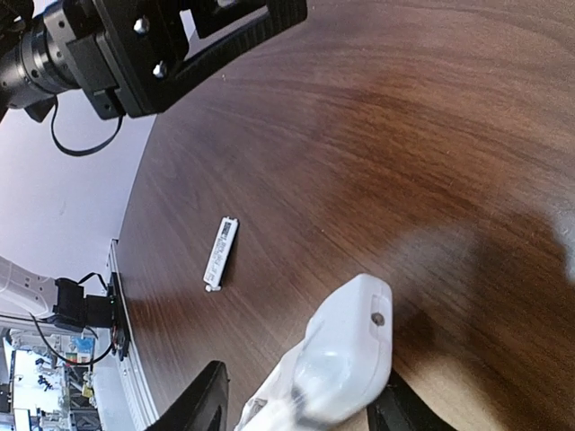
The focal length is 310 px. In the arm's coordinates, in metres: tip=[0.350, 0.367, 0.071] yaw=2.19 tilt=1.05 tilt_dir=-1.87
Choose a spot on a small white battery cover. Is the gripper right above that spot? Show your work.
Small white battery cover: pixel (220, 254)
Going straight down, the gripper lands at: (382, 356)
Error right in the image ≈ -0.135 m
Error up in the image ≈ 0.072 m
Image right, in the arm's axes = (cos(yaw), sin(yaw)) = (cos(2.19), sin(2.19)) = (-0.580, 0.814)
Image up, in the arm's axes = (-sin(yaw), cos(yaw)) = (-0.814, -0.580)
Move = error right × image right + error up × image up = -0.135 × (-0.580, 0.814) + 0.072 × (-0.814, -0.580) = (0.020, -0.152) m
Goal = tip + move = (0.350, 0.367) + (0.020, -0.152) = (0.370, 0.215) m
Length of the move = √(0.020² + (-0.152)²) = 0.153 m
Lined up (within 0.02 m)? 0.153 ≥ 0.02, so no
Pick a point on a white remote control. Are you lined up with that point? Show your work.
White remote control: pixel (346, 355)
Going straight down, the gripper lands at: (382, 356)
Error right in the image ≈ 0.028 m, ignoring height (the point only appears left of the landing spot because of the viewpoint)
Error up in the image ≈ 0.010 m
Image right, in the arm's axes = (cos(yaw), sin(yaw)) = (cos(2.19), sin(2.19)) = (-0.580, 0.814)
Image up, in the arm's axes = (-sin(yaw), cos(yaw)) = (-0.814, -0.580)
Move = error right × image right + error up × image up = 0.028 × (-0.580, 0.814) + 0.010 × (-0.814, -0.580) = (-0.024, 0.017) m
Goal = tip + move = (0.350, 0.367) + (-0.024, 0.017) = (0.326, 0.384) m
Length of the move = √((-0.024)² + 0.017²) = 0.029 m
Lined up (within 0.02 m)? 0.029 ≥ 0.02, so no
